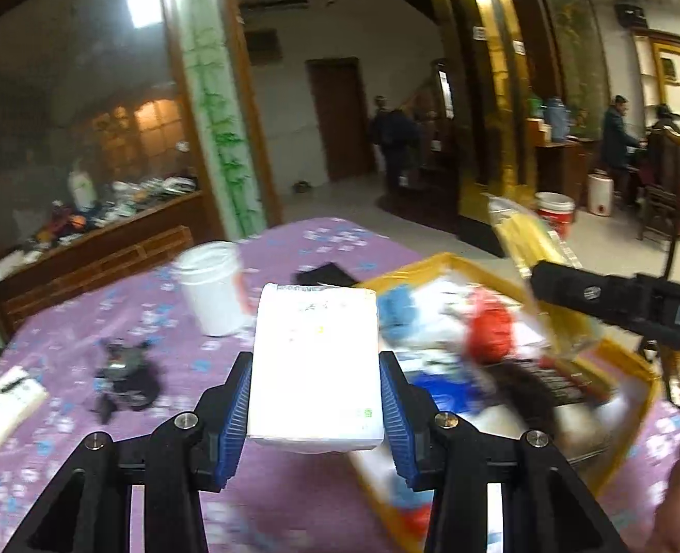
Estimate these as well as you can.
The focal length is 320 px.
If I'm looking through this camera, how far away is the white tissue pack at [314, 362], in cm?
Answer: 10.7
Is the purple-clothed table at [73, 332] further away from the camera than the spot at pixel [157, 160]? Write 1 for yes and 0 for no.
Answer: 0
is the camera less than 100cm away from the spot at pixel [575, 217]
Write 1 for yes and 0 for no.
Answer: 0
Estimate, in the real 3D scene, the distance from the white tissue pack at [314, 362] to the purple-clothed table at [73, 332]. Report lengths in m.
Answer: 0.603
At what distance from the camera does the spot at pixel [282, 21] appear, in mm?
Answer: 3533
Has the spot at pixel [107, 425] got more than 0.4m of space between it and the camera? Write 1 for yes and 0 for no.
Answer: 0
